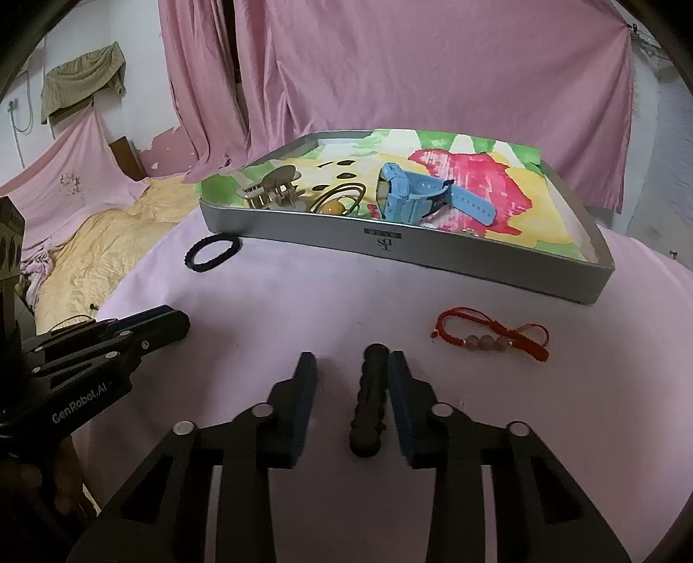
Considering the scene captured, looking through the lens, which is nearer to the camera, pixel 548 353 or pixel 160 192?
pixel 548 353

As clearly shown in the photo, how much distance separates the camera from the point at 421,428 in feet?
0.23

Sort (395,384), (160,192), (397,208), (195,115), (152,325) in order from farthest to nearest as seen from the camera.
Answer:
(160,192), (195,115), (397,208), (152,325), (395,384)

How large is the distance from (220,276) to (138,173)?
2.46m

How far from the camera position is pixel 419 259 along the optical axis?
164mm

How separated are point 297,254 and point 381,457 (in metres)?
0.14

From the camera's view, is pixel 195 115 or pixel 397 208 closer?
pixel 397 208

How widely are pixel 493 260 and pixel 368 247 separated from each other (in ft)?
0.26

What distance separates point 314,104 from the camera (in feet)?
2.49

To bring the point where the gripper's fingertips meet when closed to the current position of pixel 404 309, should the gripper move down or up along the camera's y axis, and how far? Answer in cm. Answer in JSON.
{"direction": "up", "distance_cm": 2.7}

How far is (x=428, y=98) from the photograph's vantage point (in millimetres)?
690

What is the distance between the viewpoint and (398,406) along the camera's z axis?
85 millimetres

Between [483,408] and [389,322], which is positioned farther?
[389,322]

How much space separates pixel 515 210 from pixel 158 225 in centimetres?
119.0

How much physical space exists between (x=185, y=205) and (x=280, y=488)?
1388mm

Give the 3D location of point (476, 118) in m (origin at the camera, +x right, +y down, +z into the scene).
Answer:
(0.432, -0.584, 0.682)

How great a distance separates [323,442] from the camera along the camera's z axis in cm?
10.3

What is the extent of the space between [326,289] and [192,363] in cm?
9.4

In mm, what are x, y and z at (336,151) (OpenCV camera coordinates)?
(-17, -200, 342)

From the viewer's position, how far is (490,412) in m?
0.10

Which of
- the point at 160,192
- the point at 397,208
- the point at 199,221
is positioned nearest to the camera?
the point at 397,208

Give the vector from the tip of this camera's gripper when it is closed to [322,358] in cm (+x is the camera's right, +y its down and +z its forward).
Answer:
(-1.4, -0.3, 0.3)

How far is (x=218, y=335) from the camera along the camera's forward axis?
0.480 ft

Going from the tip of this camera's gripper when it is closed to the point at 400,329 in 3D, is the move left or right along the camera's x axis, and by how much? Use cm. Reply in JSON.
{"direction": "right", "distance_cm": 2.7}

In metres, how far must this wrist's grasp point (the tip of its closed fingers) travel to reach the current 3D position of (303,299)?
0.05

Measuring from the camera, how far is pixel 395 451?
9.7cm

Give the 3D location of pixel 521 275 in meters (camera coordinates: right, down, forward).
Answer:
(0.107, -0.010, 0.140)
